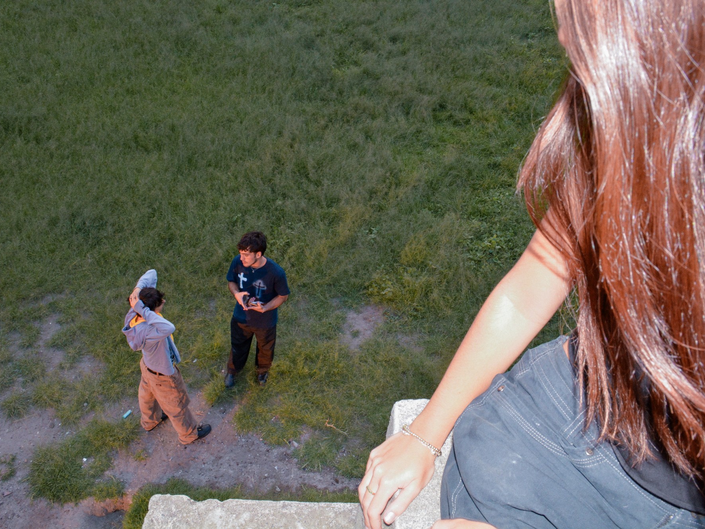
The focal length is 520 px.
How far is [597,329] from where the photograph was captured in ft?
3.00

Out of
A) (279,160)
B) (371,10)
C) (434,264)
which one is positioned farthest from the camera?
(371,10)

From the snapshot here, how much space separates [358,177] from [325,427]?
12.1 feet

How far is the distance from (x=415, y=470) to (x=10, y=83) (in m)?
10.4

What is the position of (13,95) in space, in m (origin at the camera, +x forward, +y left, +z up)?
(8.54, 5.59, 2.78)

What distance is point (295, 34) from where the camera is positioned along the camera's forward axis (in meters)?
10.3

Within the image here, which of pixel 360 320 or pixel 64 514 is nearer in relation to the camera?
pixel 64 514

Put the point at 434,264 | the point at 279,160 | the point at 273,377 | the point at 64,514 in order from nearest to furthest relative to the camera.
the point at 64,514 < the point at 273,377 < the point at 434,264 < the point at 279,160

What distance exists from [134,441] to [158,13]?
9.65 m

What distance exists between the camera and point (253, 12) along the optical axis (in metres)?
11.3

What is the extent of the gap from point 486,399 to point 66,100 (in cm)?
948

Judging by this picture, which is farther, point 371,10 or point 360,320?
point 371,10

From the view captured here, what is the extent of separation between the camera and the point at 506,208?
22.0ft

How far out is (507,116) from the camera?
8542 millimetres

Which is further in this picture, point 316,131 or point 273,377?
point 316,131

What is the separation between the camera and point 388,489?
3.75 feet

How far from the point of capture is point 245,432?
4456 millimetres

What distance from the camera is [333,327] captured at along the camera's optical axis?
533 centimetres

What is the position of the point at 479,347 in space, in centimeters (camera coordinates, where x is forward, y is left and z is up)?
(114, -28, -18)

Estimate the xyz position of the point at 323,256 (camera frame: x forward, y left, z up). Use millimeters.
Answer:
(6001, 330, 96)

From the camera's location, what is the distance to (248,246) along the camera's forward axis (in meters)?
3.93

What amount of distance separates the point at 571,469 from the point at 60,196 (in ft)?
23.8

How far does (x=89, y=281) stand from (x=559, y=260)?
576cm
